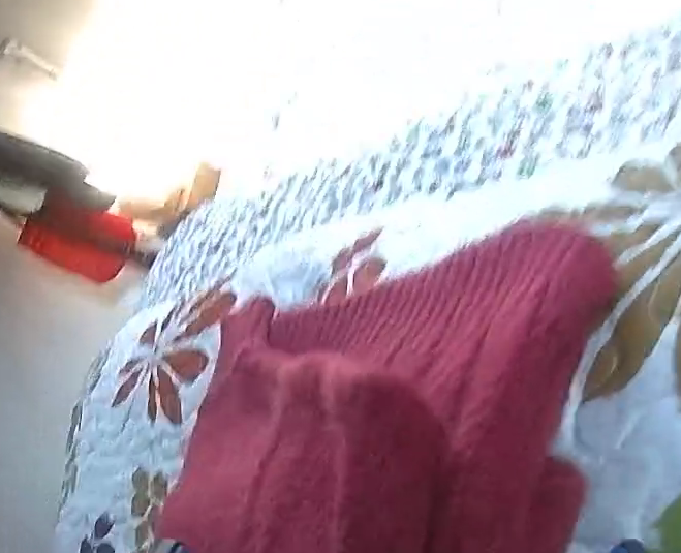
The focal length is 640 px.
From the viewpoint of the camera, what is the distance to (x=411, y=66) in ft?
3.029

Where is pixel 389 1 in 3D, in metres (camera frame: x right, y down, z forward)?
(0.078, -0.514, 1.100)

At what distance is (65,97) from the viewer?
8.258 feet

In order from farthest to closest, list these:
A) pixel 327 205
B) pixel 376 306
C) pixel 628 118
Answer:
pixel 327 205 → pixel 628 118 → pixel 376 306

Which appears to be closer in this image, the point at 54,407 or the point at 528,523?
the point at 528,523

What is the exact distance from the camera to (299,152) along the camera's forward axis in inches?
44.78

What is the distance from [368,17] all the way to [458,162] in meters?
0.783

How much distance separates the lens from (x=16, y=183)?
2059mm

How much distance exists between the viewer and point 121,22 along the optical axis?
2320mm

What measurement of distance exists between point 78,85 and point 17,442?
59.84 inches

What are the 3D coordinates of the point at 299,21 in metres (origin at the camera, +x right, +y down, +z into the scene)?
(-0.110, -0.631, 1.474)

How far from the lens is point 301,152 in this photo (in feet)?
3.691

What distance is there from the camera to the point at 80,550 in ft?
1.747

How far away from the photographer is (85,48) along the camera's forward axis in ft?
8.027

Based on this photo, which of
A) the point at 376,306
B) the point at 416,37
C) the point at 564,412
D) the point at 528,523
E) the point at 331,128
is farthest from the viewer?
the point at 331,128

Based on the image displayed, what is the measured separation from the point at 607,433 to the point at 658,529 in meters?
0.041

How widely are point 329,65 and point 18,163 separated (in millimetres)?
1374

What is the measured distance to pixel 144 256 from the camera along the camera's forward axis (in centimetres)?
247.8

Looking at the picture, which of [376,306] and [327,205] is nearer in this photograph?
[376,306]

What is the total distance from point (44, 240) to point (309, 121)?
5.056 feet

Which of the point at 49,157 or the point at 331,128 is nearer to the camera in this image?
the point at 331,128

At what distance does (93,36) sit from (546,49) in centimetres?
225.3

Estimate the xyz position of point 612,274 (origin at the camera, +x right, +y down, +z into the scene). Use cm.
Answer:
(10.6, -0.3, 23.4)
